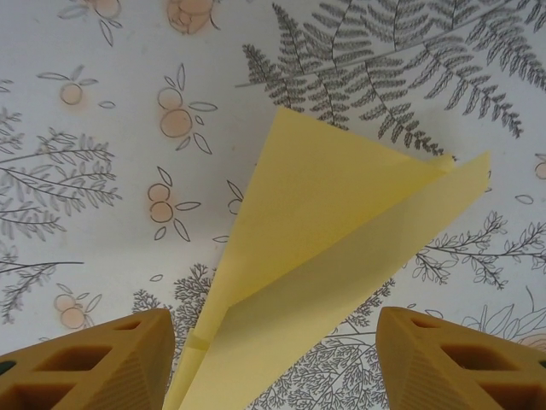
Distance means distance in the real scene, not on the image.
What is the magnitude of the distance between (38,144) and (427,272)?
17.2cm

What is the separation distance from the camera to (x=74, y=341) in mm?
73

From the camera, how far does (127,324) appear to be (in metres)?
0.082

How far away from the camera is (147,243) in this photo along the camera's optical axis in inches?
5.58

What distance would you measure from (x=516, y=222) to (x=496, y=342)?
0.096 m

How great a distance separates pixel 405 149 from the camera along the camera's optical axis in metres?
0.140

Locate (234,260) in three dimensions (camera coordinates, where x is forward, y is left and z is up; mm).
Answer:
(142, 17, -24)

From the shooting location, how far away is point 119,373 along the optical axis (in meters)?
0.065

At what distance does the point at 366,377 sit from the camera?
152mm

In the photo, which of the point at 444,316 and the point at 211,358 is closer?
the point at 211,358

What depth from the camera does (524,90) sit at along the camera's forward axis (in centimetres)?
13.8

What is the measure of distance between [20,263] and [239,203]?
0.096m

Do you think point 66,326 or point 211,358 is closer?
point 211,358

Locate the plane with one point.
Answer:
(323, 255)

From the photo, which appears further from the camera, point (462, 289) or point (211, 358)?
point (462, 289)

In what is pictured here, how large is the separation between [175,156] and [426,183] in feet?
0.340

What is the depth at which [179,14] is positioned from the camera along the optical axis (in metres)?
0.131

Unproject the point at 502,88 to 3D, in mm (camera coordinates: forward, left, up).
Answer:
(137, -95, 48)
